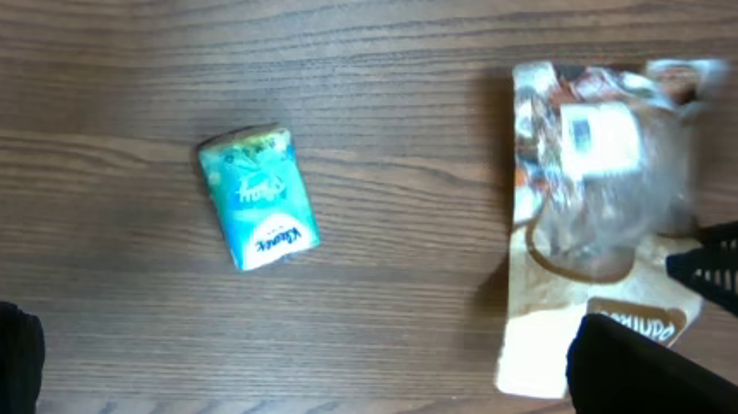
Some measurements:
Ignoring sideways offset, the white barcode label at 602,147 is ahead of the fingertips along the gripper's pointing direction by 23.6 cm.
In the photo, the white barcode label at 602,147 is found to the right of the gripper.
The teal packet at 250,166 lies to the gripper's left.
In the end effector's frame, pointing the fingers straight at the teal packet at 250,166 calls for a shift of 2.8 cm left and 7.7 cm down.
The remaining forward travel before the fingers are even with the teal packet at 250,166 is 20.1 cm.
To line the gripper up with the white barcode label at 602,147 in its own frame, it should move 18.5 cm right and 8.3 cm down.
